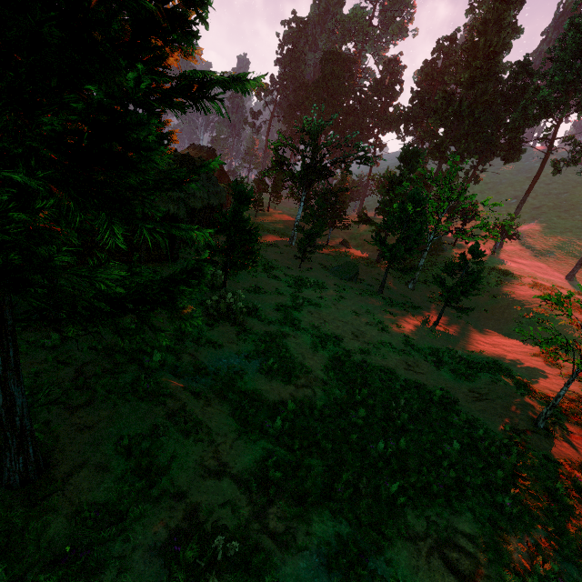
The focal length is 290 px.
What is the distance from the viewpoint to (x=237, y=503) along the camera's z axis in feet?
18.6

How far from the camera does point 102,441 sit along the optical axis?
609cm

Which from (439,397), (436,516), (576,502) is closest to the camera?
(436,516)

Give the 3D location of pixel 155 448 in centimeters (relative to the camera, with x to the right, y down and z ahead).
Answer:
(-289, 338, 624)

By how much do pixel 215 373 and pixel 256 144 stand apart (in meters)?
77.7

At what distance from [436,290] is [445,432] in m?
22.2

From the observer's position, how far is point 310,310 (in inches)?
706

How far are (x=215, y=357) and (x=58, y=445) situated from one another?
5.41 m

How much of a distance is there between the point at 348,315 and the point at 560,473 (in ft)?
38.1

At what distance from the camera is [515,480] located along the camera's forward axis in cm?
793

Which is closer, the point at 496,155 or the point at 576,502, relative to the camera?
the point at 576,502

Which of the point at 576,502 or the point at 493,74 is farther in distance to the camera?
the point at 493,74

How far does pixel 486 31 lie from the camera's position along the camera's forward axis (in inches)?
1620

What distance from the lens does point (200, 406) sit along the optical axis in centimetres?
777

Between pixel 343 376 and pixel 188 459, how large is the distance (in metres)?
7.21

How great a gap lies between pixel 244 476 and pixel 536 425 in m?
11.1

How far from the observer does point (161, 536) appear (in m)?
4.90

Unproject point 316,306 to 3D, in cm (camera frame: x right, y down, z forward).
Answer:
(167, 97, 1875)

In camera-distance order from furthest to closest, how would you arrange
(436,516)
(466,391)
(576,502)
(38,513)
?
(466,391) > (576,502) > (436,516) > (38,513)

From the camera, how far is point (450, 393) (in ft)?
42.7

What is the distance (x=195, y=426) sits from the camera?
6957 mm

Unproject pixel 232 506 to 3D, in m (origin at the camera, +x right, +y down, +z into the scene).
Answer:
(-1.13, 4.16, 5.60)

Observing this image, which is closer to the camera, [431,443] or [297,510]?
[297,510]
